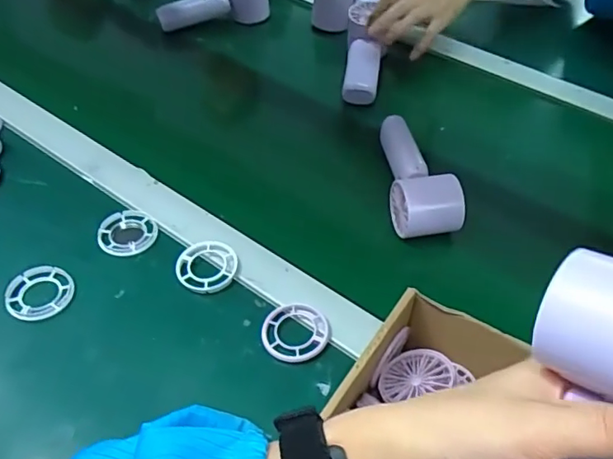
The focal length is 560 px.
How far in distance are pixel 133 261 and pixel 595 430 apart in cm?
41.0

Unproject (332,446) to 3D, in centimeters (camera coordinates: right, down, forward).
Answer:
(1.2, 9.7, 24.5)

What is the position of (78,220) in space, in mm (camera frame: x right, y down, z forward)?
(-218, -8, 542)

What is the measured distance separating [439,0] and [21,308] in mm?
595

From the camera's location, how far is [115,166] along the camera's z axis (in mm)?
602

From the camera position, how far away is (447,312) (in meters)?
0.374

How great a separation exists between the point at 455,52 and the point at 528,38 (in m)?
0.201

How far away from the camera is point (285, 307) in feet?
1.524

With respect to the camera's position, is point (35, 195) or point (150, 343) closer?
point (150, 343)

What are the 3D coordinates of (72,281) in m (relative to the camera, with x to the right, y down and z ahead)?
(-0.205, 0.046, 0.492)

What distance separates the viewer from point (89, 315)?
46.8 centimetres

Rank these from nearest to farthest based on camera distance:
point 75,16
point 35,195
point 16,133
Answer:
1. point 35,195
2. point 16,133
3. point 75,16

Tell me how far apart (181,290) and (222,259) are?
4.6 centimetres

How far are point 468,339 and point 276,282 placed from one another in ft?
0.594

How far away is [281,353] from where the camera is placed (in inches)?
17.22

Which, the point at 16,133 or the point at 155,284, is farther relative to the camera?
the point at 16,133

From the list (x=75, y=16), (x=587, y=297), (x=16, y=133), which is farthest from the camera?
(x=75, y=16)

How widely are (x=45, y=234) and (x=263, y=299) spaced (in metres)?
0.226

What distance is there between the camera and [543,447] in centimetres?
21.4

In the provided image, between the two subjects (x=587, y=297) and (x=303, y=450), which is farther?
(x=303, y=450)

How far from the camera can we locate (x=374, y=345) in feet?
1.148

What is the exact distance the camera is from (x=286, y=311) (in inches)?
18.25

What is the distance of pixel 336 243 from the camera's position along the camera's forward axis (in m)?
0.578
